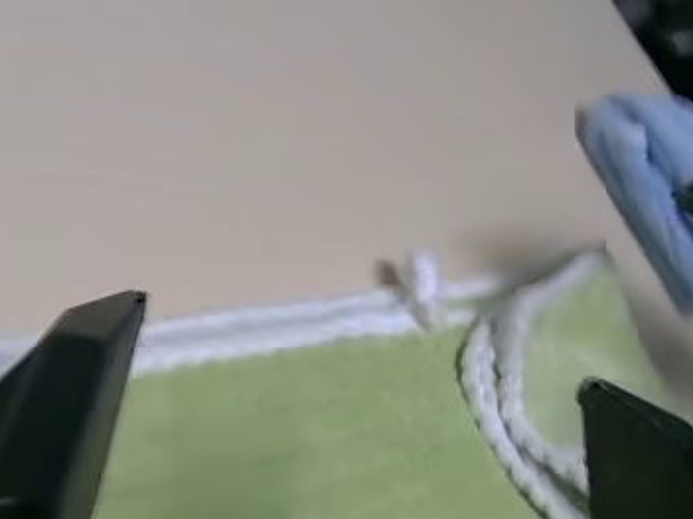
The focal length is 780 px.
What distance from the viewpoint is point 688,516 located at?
0.094 metres

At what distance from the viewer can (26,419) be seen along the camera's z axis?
8.9 centimetres

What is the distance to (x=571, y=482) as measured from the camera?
24.8 cm

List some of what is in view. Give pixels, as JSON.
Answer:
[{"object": "towel", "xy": [281, 494]}]

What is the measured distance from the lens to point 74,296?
6.95 inches

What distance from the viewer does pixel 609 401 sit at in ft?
0.396
